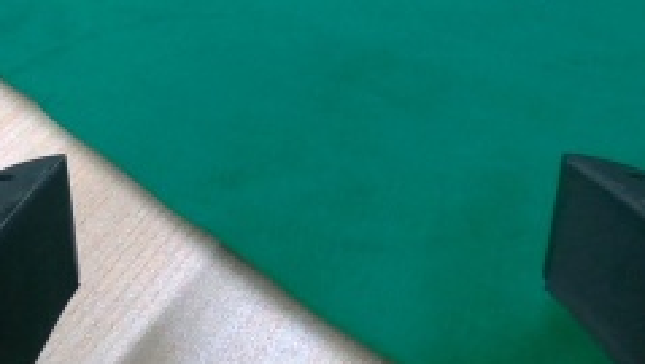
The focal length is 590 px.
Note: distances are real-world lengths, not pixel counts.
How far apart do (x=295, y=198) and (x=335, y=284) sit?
2.2 cm

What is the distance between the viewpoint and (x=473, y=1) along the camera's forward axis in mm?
164

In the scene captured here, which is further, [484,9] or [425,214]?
[484,9]

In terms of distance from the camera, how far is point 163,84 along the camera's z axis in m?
0.151

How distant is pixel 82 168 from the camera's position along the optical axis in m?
0.139

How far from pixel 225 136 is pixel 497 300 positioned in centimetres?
7.0

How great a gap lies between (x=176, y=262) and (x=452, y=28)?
9.4cm

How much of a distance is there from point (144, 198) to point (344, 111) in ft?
0.171

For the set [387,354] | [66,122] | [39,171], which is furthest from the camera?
[66,122]

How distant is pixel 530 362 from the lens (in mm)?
111

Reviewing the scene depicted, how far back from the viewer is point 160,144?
0.140 m

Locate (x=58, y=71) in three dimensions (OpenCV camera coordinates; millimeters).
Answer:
(-74, -31, 155)

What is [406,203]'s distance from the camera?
0.130 m

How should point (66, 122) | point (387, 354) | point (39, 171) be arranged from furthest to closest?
1. point (66, 122)
2. point (387, 354)
3. point (39, 171)

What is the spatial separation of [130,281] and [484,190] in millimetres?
78

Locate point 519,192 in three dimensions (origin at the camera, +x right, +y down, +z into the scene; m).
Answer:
(0.040, 0.002, 0.125)

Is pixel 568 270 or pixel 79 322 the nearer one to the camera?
pixel 568 270

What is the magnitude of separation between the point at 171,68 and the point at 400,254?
0.079 m

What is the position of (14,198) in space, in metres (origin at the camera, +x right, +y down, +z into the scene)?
(-0.042, 0.002, 0.076)

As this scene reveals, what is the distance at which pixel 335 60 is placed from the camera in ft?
0.500

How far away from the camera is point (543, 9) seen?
16.1 centimetres

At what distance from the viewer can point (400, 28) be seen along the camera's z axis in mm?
159
